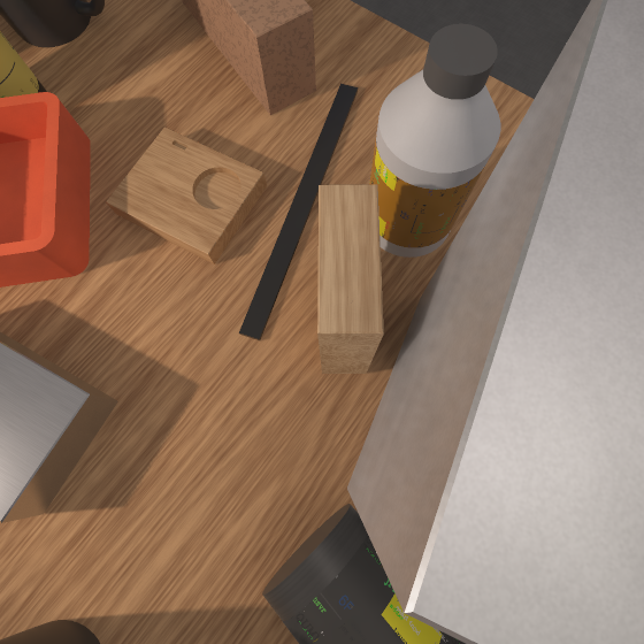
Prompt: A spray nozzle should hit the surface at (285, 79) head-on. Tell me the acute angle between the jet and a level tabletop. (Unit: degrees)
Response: 0 deg

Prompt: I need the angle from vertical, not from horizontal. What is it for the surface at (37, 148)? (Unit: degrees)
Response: 90 deg

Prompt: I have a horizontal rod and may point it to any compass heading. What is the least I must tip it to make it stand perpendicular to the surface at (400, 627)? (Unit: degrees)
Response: 63 deg

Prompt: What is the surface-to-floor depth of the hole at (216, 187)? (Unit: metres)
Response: 0.006 m

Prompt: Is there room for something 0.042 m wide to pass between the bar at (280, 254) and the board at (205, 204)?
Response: no

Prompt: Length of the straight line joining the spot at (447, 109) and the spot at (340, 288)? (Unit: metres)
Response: 0.099 m

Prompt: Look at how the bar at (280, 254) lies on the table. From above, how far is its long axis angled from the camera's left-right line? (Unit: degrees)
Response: 71 deg

